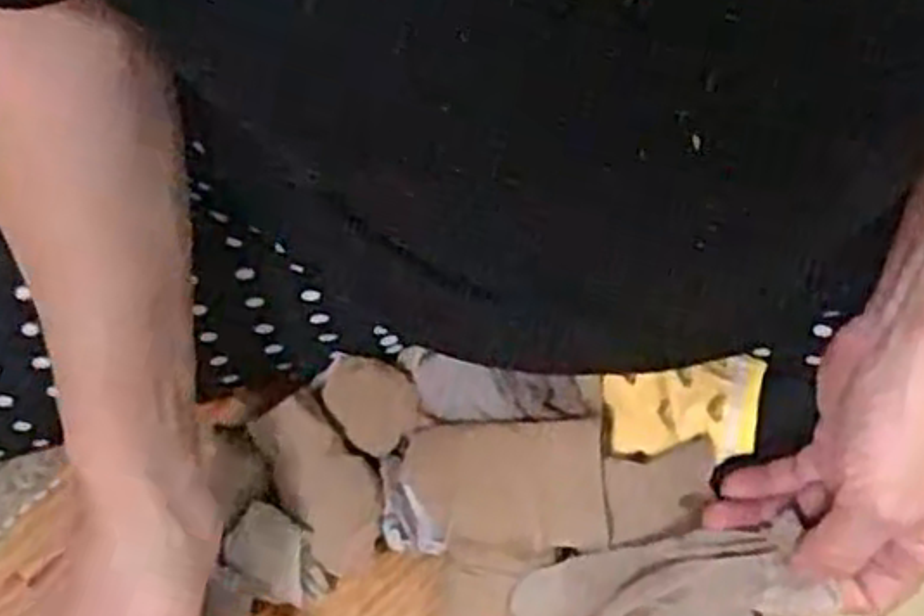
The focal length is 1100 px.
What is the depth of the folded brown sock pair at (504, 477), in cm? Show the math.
Edge pixels: (401, 476), (603, 467)
Real size ≈ 10.0 cm
Size in pixels = √((603 - 401)² + (476 - 467)²) = 202 px
Depth = focal length × real size / size in pixels = 1100 × 10.0 / 202 = 54.5 cm
